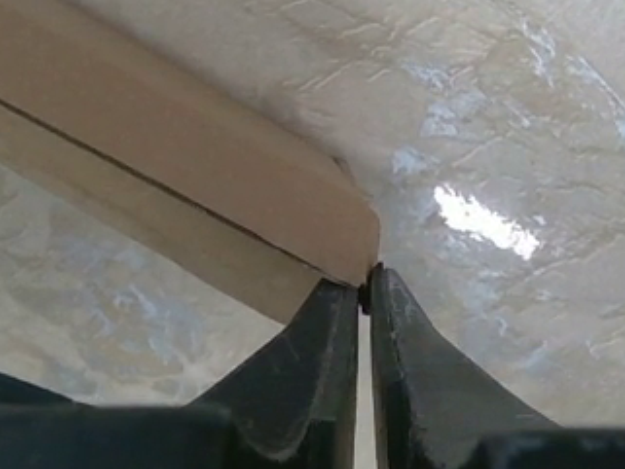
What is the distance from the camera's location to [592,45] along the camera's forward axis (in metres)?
0.21

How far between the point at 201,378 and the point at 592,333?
0.430 feet

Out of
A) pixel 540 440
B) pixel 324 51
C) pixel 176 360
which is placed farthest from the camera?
pixel 176 360

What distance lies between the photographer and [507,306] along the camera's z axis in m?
0.25

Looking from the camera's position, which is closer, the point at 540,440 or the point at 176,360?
the point at 540,440

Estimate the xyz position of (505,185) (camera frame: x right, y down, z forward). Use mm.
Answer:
(60, -15, 232)

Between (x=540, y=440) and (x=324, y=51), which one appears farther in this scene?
(x=324, y=51)

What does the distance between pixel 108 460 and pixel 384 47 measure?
0.648 feet

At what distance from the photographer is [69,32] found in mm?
177

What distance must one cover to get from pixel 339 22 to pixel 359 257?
93 mm

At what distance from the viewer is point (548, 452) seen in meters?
0.03

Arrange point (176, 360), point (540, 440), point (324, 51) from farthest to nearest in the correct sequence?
point (176, 360) > point (324, 51) > point (540, 440)

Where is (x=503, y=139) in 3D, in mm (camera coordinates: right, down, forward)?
(58, -29, 227)

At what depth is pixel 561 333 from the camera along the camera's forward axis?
251 mm

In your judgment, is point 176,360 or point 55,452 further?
point 176,360

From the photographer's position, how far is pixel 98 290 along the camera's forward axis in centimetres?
25.1

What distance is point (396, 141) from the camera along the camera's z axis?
0.23 metres

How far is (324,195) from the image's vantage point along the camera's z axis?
16.2cm

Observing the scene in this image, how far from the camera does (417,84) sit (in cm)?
22.2

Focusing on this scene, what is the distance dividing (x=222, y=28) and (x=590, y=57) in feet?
0.35

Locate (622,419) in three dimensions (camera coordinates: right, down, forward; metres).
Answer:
(0.108, 0.064, 0.263)

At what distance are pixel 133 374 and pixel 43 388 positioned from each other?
0.102 feet
